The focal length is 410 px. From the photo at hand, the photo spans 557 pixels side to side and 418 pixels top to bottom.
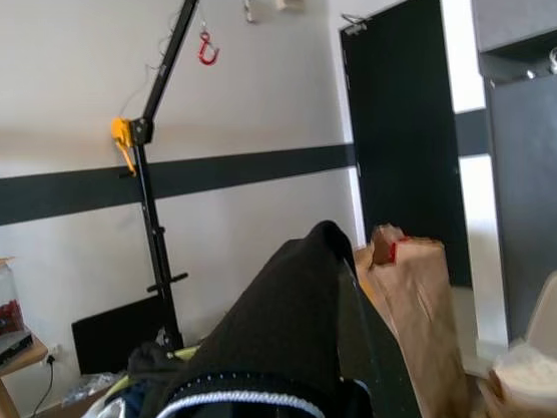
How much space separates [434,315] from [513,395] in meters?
0.12

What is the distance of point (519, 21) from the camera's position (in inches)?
49.42

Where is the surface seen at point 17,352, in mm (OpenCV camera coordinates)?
(-708, 388, 1084)

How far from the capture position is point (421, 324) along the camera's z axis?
1.769 feet

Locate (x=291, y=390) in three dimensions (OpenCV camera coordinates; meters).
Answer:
(0.002, 0.035, 0.078)

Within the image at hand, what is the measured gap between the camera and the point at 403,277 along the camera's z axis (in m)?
0.54

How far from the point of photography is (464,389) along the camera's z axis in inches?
23.08

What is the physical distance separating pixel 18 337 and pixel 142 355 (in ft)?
2.29

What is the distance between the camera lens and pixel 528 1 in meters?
1.22

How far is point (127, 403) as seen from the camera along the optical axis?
53.5 centimetres

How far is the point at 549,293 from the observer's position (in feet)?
3.40

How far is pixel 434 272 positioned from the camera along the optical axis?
0.57 meters

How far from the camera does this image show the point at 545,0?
117.6 cm

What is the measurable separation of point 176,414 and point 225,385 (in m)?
0.01

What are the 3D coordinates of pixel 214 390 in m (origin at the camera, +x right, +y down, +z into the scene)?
(-0.012, 0.035, 0.077)
